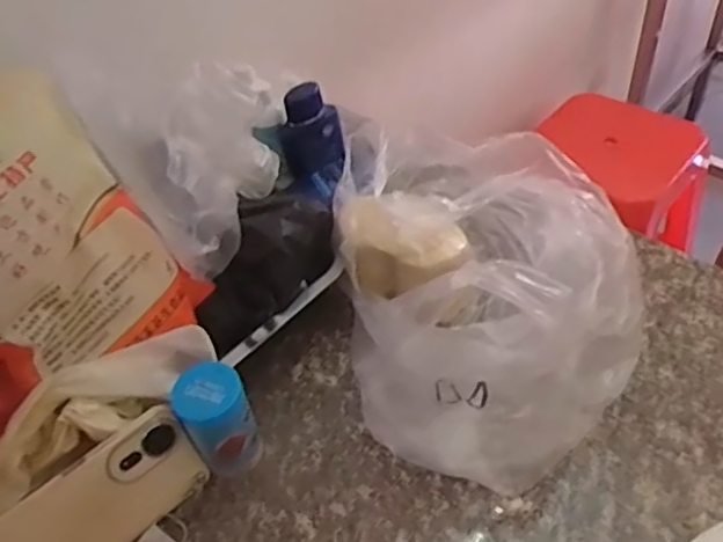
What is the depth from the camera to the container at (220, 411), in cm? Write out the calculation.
Edges: (189, 367), (251, 465)
Real size across the line of sight: about 8.7 cm
Size in pixels = sqrt((251 - 189)^2 + (465 - 367)^2) = 116 px
Focal length: about 670 px
Depth = focal length * real size / size in pixels = 670 * 8.7 / 116 = 50.2 cm
